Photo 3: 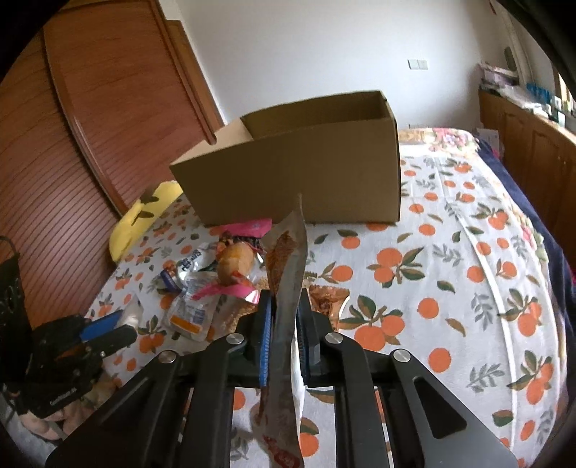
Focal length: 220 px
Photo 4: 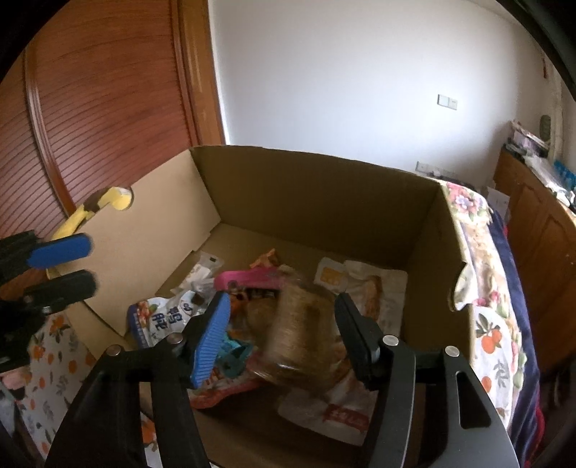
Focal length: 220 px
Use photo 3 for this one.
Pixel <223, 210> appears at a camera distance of 32.1 centimetres.
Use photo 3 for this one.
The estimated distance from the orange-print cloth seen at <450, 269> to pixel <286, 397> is 18.9 centimetres.
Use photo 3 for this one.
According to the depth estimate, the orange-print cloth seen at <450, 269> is 16.8 centimetres from the camera.
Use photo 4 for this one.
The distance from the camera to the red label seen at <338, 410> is 11.7 centimetres.
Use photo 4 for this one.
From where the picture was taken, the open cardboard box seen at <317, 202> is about 23.8 centimetres away.
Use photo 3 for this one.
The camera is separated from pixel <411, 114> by 147.7 centimetres.
